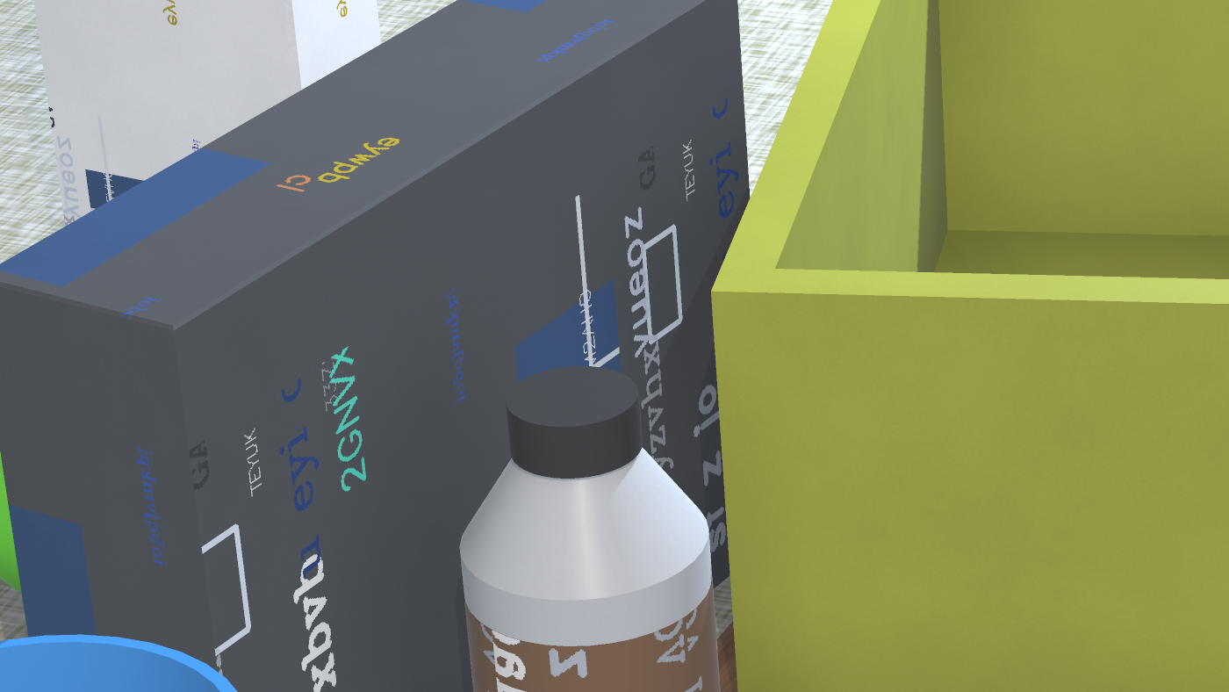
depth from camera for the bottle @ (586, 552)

around 0.952 metres

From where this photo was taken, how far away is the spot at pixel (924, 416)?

around 1.006 metres

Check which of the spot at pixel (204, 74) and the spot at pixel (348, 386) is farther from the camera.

the spot at pixel (204, 74)

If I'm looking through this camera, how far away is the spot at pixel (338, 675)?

around 0.986 metres

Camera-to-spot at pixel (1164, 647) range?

around 1.021 metres

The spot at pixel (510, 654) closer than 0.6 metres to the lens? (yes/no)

no

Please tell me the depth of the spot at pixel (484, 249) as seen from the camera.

around 1.000 metres

